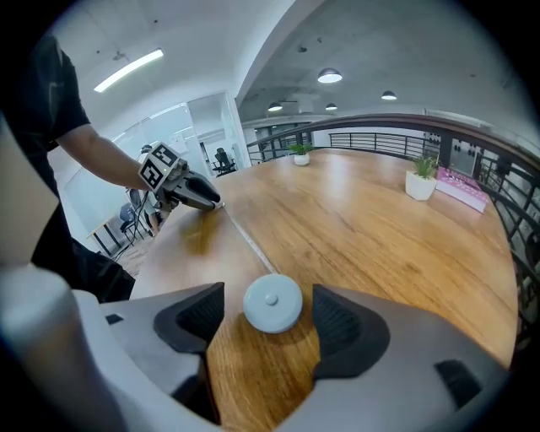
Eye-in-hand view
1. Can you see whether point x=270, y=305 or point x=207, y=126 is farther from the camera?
point x=207, y=126
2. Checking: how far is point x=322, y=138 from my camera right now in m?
6.3 meters
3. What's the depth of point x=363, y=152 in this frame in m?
0.6 meters
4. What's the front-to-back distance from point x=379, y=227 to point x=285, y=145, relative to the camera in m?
6.2 meters
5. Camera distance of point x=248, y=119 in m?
4.4 meters
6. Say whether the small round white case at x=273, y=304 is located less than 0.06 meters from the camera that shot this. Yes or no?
no
